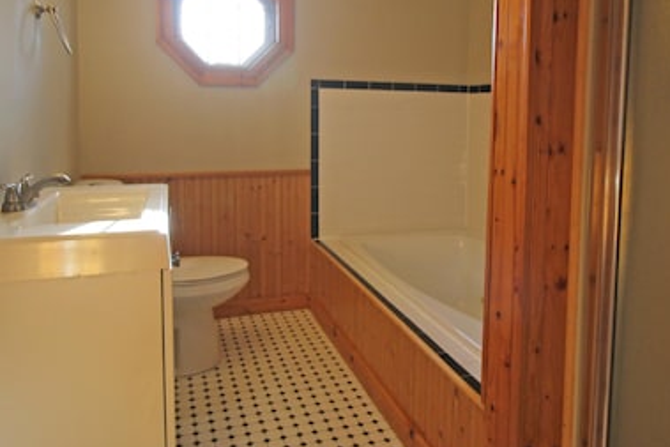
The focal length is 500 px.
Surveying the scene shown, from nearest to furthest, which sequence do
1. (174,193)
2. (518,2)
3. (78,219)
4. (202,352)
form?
1. (518,2)
2. (78,219)
3. (202,352)
4. (174,193)

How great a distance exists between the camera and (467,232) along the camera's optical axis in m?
3.14

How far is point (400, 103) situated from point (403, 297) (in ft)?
4.79

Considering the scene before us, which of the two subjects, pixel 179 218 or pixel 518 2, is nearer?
pixel 518 2

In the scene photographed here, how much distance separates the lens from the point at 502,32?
115 centimetres

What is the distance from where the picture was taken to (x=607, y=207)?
113 cm

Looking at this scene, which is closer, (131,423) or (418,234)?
(131,423)

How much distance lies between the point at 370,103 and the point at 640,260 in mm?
2119

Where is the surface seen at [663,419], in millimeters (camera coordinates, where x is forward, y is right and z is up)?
(1090, 704, -413)

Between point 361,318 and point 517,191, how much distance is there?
124 centimetres

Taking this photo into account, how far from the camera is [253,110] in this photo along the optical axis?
2.87 m

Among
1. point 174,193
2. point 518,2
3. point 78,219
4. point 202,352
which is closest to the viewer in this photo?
point 518,2

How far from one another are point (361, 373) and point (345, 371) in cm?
12

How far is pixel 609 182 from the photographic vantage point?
1114 millimetres

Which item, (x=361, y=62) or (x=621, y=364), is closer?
(x=621, y=364)

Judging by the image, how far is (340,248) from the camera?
9.23 feet

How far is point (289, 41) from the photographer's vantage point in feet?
9.26

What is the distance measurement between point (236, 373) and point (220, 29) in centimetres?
188

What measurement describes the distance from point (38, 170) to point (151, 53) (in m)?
1.19

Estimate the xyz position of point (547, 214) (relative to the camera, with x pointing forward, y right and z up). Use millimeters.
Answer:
(1146, 498, 24)

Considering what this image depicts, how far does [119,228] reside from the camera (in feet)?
3.59

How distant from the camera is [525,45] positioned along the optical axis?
3.48 feet

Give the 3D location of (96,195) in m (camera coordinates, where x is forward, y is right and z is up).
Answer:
(1.63, -0.77, 0.10)
